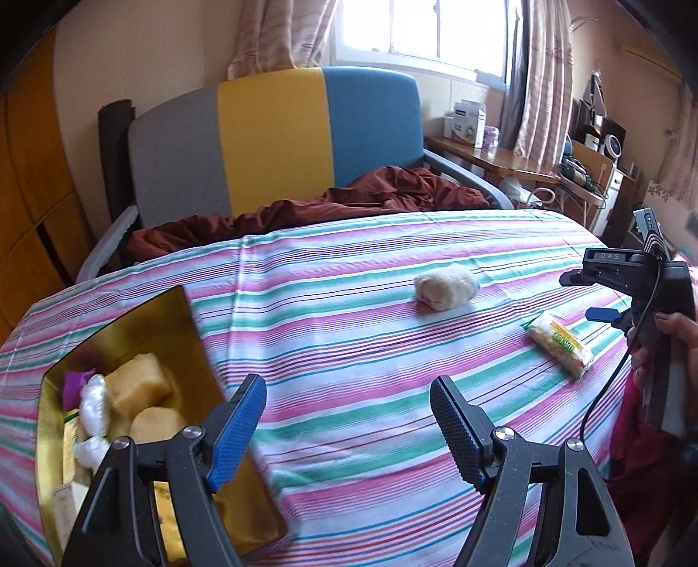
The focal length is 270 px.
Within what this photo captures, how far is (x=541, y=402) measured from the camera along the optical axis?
21.4 cm

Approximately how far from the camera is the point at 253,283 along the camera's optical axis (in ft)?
1.15

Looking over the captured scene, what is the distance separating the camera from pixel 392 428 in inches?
8.23

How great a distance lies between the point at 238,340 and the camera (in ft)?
0.91

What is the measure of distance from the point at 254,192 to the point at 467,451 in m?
0.96

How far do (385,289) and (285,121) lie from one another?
0.76 m

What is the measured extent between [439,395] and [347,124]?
0.96 m

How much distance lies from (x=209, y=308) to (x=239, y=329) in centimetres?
6.3

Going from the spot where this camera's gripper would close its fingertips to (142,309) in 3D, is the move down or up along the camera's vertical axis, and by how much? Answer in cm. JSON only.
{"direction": "up", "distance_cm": 2.9}

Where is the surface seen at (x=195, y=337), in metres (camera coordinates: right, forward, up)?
(-0.179, 0.279, -0.038)

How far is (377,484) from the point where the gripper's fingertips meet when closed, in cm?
11.6

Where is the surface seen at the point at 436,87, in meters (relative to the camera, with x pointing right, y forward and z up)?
(0.458, 0.981, 1.122)

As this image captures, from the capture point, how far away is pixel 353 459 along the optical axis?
0.19 m

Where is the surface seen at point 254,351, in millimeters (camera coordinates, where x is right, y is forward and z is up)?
(-100, 272, -50)

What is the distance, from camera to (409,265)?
1.234 ft

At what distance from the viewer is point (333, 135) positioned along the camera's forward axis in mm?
796

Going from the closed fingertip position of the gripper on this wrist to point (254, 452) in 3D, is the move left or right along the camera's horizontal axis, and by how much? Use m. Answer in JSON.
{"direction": "left", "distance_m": 0.079}

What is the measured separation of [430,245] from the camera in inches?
16.35

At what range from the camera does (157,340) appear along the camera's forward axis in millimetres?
274

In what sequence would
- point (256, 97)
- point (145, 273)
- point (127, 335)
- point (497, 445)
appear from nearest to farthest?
point (497, 445) < point (127, 335) < point (145, 273) < point (256, 97)

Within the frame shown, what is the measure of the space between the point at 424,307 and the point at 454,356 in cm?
7.5

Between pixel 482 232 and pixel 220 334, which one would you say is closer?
pixel 220 334

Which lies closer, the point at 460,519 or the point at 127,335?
the point at 460,519

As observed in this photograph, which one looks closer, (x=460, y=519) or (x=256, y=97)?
(x=460, y=519)

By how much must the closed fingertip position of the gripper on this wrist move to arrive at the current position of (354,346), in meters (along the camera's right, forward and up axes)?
(0.007, 0.143, -0.008)

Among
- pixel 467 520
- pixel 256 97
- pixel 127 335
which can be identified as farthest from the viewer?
pixel 256 97

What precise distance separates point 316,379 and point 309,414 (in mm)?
36
